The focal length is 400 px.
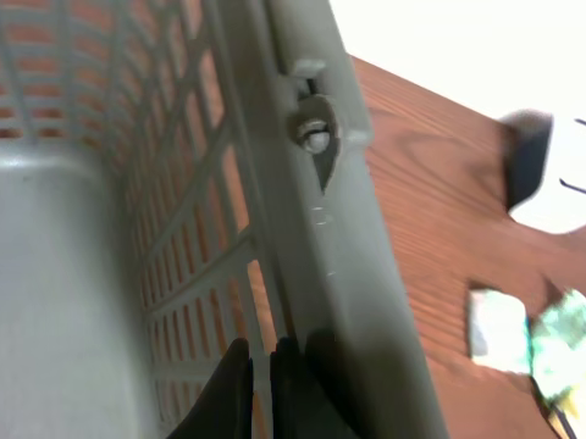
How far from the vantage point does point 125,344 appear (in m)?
0.265

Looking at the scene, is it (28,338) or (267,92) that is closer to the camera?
(267,92)

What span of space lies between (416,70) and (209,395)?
52.7 centimetres

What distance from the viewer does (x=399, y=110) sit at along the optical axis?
1.659 feet

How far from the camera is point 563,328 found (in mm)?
450

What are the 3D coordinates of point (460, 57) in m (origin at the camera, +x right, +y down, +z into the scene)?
(0.200, -0.194, 0.489)

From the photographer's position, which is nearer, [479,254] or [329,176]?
[329,176]

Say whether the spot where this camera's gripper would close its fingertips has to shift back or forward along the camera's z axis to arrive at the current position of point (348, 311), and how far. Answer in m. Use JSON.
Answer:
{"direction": "back", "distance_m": 0.017}

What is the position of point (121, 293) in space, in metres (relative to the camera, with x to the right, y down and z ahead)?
(-0.122, 0.052, 0.272)

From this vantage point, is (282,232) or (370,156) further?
(370,156)

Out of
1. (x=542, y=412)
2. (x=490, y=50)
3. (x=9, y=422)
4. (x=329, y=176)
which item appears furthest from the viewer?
(x=490, y=50)

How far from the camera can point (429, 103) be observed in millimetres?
532

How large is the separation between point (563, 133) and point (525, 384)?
0.286m

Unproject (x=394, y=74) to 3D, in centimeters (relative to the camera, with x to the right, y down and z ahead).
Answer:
(13.1, -18.7, 52.5)

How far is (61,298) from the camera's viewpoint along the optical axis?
25.9 centimetres

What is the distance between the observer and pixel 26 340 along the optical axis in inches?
9.66

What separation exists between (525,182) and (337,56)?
0.491 meters

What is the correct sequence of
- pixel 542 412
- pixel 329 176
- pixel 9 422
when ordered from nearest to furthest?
pixel 329 176
pixel 9 422
pixel 542 412

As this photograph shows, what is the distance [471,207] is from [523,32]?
199 mm

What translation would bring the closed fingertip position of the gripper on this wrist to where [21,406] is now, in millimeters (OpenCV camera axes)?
(-163, 85, 140)

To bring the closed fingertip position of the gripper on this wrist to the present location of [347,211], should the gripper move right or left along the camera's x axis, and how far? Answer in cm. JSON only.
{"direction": "right", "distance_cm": 2.0}

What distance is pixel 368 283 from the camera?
8.1cm

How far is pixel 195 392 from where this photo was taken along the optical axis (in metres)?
0.177

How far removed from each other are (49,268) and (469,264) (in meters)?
0.422

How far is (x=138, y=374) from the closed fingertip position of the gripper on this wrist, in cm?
20.6

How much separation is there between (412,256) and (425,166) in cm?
12.1

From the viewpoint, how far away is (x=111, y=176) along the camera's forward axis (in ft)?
0.922
